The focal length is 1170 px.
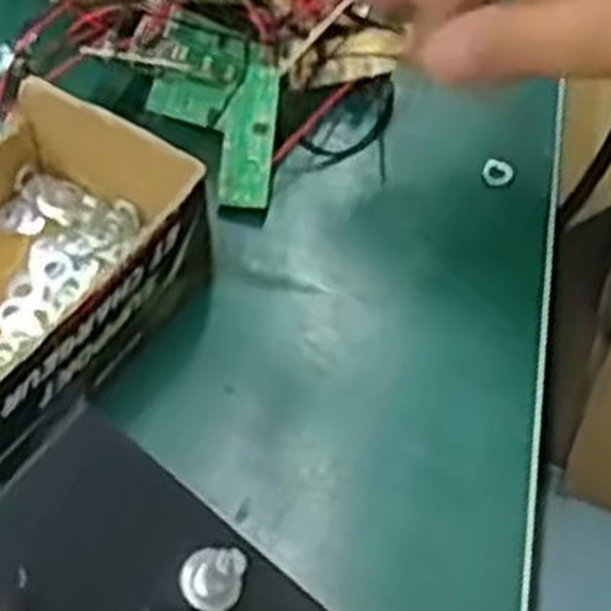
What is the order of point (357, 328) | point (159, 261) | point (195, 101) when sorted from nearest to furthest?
point (159, 261)
point (357, 328)
point (195, 101)

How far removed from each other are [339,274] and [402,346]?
0.109ft

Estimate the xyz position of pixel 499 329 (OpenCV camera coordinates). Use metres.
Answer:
(0.063, 0.008, 0.379)

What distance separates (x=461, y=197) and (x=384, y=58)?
57mm

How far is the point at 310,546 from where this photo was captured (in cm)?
34.0

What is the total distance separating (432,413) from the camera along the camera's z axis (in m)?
0.364

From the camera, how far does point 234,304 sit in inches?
14.98

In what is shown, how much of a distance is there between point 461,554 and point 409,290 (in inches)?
3.50

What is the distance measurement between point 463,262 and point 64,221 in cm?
13.4

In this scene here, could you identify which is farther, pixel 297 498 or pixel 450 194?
pixel 450 194

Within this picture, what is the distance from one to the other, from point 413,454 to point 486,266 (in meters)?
0.073

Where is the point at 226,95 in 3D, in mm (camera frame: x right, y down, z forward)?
(-28, -75, 414)

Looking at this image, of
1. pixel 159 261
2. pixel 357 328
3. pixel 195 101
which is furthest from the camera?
pixel 195 101

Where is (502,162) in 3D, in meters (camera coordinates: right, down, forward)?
(0.069, -0.050, 0.407)

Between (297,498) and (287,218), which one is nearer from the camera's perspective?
(297,498)

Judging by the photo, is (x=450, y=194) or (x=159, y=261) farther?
(x=450, y=194)

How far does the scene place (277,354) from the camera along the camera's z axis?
37.2 cm

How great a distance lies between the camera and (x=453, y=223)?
15.75 inches

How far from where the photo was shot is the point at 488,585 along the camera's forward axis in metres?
0.339

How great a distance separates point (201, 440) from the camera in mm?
352

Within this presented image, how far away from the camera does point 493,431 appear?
14.26 inches

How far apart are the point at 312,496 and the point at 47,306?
0.103 metres

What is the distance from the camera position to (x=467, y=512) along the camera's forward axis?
1.147 feet
